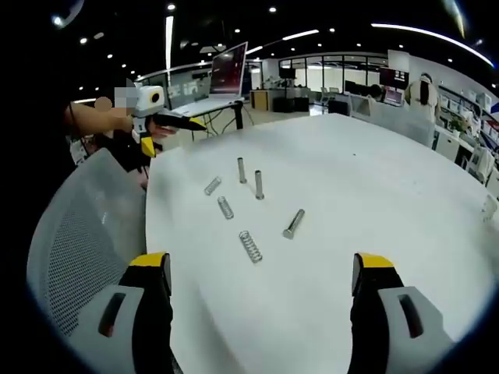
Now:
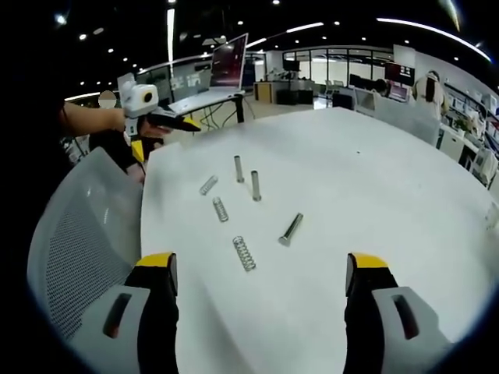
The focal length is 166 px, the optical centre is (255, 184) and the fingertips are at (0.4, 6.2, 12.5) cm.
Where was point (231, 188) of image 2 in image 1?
[235, 189]
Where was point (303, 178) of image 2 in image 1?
[303, 179]
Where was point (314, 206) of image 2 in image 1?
[314, 203]
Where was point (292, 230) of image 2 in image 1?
[295, 224]
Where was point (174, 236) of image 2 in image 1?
[178, 234]
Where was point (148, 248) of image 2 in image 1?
[154, 245]
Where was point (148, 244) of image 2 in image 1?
[155, 241]
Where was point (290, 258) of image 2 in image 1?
[294, 250]
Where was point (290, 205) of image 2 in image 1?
[292, 202]
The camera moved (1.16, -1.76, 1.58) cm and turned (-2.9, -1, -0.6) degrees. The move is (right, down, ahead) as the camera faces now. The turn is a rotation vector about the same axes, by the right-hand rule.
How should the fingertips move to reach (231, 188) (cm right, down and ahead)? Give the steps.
In image 1: (235, 189)
Lens distortion: small
With the camera's turn undone = (235, 189) rotated by (2.9, 1, 0.6) degrees = (238, 180)
Parallax in y = 180 - 188 = -8 px, too small to triangulate
Estimated depth: about 33.8 cm
Right of the camera = (x - centre x) * depth / focal length = (231 - 255) * 33.8 / 166 = -4.9 cm
Down from the camera = (y - centre y) * depth / focal length = (188 - 184) * 33.8 / 166 = 0.8 cm
Offset = (right, down, depth) - fingertips = (-4.9, 0.8, 33.8) - (0.4, 6.2, 12.5) = (-5.3, -5.4, 21.3) cm
Would closing now pinch that exact spot? no
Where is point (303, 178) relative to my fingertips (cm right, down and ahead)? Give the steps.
In image 1: (303, 179)
Lens distortion: small
With the camera's turn undone = (303, 179) rotated by (2.9, 1, 0.6) degrees = (306, 171)
Parallax in y = 171 - 178 = -7 px, too small to triangulate
Estimated depth: about 34.5 cm
Right of the camera: about 10.2 cm
Down from the camera: about -1.2 cm
Offset = (right, down, depth) - fingertips = (10.2, -1.2, 34.5) - (0.4, 6.2, 12.5) = (9.8, -7.4, 22.0) cm
Would closing now pinch that exact spot? no
